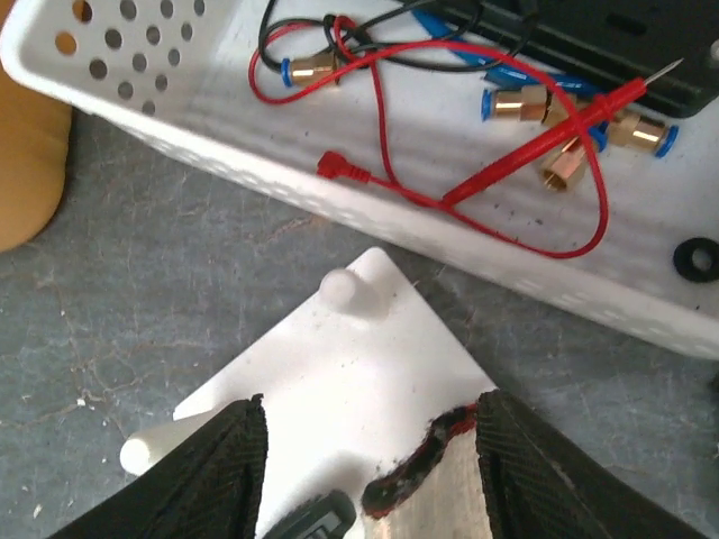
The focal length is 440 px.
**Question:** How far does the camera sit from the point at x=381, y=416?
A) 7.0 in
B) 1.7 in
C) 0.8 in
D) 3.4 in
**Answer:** A

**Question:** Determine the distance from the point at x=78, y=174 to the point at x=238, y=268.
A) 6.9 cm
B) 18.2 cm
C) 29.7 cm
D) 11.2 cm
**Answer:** D

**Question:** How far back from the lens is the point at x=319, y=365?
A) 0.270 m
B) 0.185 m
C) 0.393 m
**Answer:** B

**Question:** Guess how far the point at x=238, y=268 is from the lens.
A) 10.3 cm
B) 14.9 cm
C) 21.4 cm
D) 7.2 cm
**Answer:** C

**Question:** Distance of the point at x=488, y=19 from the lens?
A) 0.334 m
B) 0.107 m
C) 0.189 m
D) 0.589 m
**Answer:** C

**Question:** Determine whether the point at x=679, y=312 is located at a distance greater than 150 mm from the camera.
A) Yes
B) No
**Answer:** B

